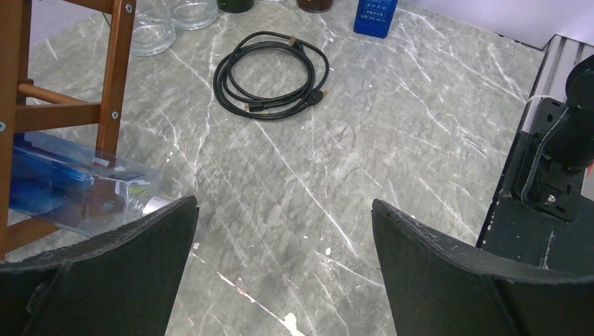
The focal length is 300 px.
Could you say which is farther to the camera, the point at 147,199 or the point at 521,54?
the point at 521,54

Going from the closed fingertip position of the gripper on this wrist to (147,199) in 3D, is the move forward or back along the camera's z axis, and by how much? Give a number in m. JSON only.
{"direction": "forward", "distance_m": 0.115}

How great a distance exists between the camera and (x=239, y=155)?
0.39 meters

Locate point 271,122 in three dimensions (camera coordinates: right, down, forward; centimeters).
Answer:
(-3.4, -6.6, 41.9)

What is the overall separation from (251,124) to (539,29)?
22.09 inches

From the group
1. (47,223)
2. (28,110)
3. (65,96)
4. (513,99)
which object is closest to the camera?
(28,110)

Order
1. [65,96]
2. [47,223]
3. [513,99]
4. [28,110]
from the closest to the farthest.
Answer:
1. [28,110]
2. [47,223]
3. [65,96]
4. [513,99]

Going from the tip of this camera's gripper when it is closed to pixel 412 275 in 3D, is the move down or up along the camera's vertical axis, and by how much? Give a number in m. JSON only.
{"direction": "down", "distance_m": 0.017}

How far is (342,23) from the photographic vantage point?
0.55 m

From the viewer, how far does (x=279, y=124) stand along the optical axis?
0.42 metres

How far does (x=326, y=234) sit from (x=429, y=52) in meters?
0.37

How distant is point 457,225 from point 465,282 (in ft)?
1.04

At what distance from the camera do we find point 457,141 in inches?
16.18

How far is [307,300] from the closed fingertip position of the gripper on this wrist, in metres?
0.19

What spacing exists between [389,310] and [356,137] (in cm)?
21.5

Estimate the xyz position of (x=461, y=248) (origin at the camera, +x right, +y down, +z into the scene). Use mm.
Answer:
(48, 23, 88)

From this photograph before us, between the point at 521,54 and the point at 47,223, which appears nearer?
the point at 47,223

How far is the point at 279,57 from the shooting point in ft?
1.61

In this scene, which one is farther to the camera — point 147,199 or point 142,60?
point 142,60

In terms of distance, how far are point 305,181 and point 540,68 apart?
46.1cm

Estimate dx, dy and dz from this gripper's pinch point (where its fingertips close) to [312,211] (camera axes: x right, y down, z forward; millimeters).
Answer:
(25, 30, 202)

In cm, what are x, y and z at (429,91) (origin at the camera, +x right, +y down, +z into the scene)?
(20.4, -12.0, 46.0)

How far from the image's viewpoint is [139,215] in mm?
258

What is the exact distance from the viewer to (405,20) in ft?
1.83

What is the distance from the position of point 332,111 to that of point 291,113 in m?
0.06

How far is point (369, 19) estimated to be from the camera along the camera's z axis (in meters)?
0.51

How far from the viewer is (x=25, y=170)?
0.26 m
